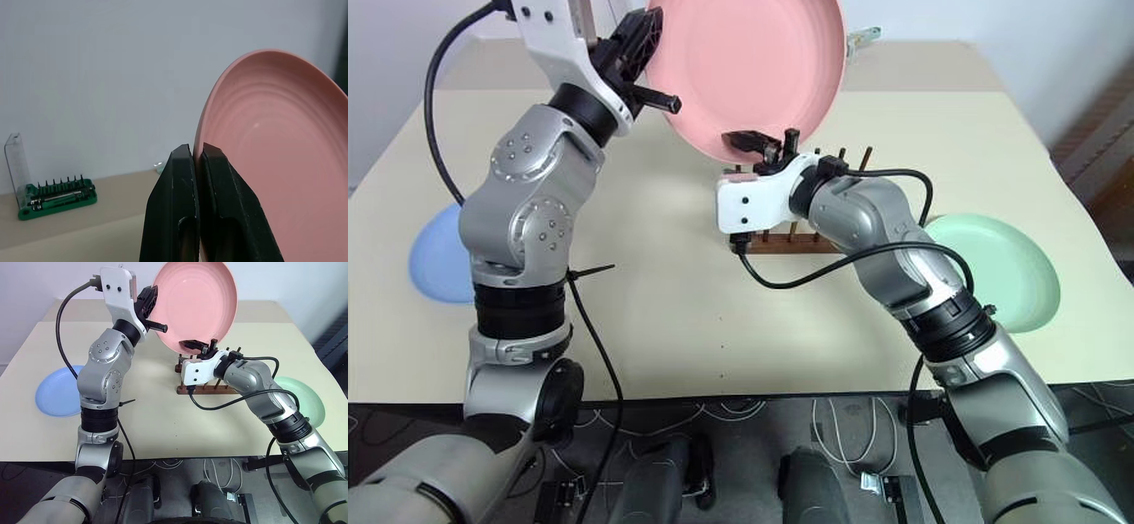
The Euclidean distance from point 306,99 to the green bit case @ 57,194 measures 52.3 centimetres.
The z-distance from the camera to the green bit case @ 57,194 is 49.1 centimetres.
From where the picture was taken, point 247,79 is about 14.5 centimetres away.
